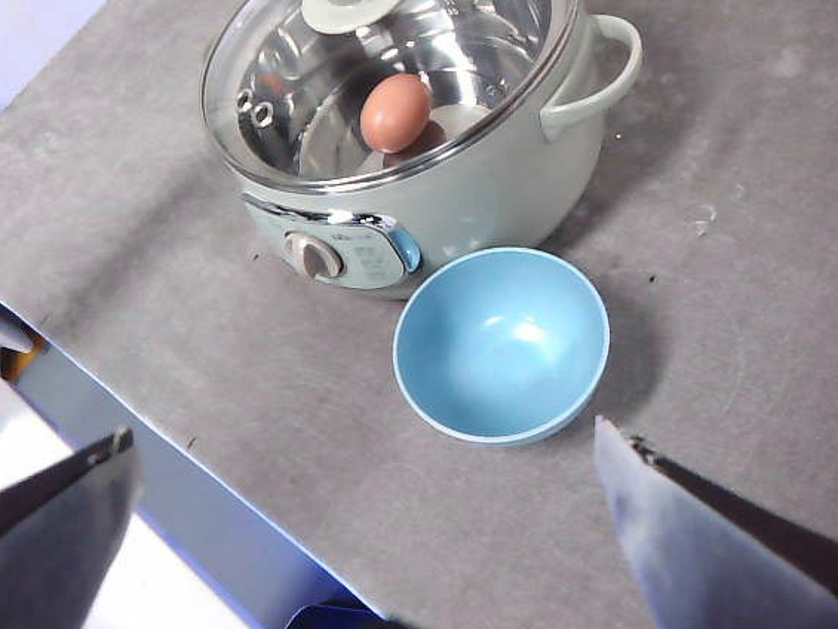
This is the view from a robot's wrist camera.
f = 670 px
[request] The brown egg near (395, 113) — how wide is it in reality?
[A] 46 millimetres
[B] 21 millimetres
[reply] A
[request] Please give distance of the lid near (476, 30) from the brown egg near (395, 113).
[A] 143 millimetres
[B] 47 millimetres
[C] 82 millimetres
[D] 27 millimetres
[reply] C
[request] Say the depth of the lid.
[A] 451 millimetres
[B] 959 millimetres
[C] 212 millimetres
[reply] A
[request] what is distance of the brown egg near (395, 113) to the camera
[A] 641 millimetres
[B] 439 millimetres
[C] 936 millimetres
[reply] B
